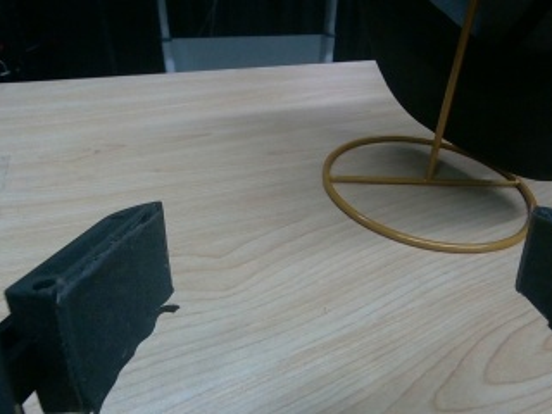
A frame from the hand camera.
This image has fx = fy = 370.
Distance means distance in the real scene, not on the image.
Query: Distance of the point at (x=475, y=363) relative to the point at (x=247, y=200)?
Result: 0.164 m
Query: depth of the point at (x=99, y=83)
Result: 0.450 m
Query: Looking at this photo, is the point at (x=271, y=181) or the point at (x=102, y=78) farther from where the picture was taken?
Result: the point at (x=102, y=78)
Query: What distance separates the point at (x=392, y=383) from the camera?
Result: 0.148 m
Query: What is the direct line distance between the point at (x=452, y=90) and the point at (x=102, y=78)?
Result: 0.406 m
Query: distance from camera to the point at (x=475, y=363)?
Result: 0.155 m
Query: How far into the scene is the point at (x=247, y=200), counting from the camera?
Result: 0.258 m
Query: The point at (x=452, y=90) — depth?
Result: 0.233 m
